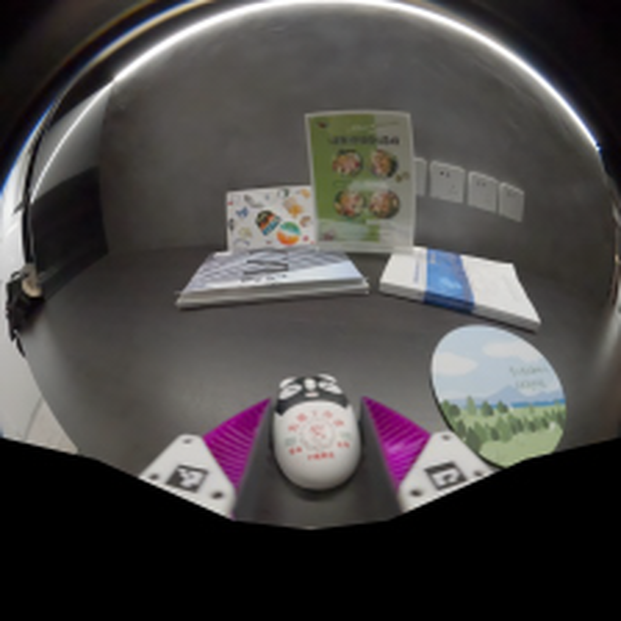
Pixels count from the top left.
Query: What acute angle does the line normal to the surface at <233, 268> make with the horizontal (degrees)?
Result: about 88°
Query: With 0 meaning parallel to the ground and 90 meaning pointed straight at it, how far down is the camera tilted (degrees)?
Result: about 32°
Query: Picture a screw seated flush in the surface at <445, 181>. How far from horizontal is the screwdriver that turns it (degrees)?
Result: about 0°
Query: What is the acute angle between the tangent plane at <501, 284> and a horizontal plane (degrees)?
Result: about 3°
